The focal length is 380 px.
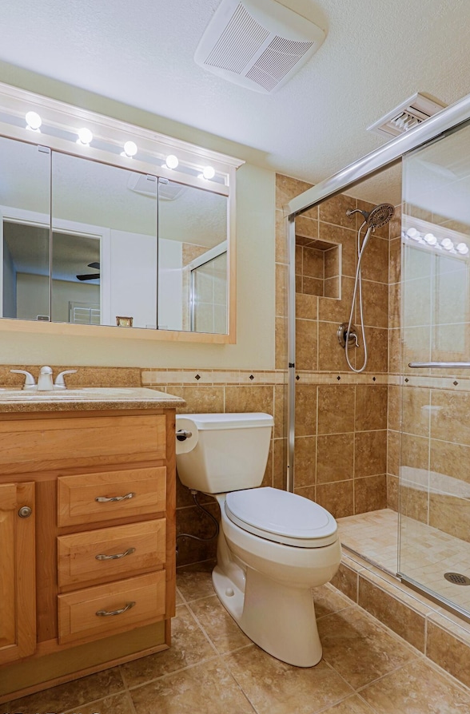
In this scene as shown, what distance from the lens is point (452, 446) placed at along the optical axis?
166 cm

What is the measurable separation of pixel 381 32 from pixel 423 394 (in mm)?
1385

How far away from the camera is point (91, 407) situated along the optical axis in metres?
1.14

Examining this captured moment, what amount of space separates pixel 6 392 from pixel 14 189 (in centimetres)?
84

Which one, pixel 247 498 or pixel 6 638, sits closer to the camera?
pixel 6 638

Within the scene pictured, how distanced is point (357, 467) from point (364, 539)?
1.79ft

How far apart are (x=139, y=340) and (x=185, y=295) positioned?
32 centimetres

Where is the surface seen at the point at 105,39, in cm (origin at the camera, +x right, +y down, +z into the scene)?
(-47, -115, 142)

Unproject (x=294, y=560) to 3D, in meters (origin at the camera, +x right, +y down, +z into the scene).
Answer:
(0.19, 0.66, 1.23)

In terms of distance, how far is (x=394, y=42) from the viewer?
4.67ft

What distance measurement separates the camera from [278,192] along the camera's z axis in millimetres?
2259

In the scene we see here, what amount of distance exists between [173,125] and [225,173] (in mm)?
331

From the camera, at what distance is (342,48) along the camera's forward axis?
1.45 metres

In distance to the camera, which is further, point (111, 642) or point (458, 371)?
point (458, 371)

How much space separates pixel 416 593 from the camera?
57.7 inches

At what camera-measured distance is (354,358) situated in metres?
2.54

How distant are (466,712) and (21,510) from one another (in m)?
1.42

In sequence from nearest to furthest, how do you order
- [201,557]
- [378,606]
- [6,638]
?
[6,638], [378,606], [201,557]

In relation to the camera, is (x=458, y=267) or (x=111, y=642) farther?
(x=458, y=267)

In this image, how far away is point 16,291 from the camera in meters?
1.55

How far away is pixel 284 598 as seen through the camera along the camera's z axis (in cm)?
133

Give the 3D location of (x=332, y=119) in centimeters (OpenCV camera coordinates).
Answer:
(46, -111, 183)

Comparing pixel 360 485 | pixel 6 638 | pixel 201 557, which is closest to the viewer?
pixel 6 638
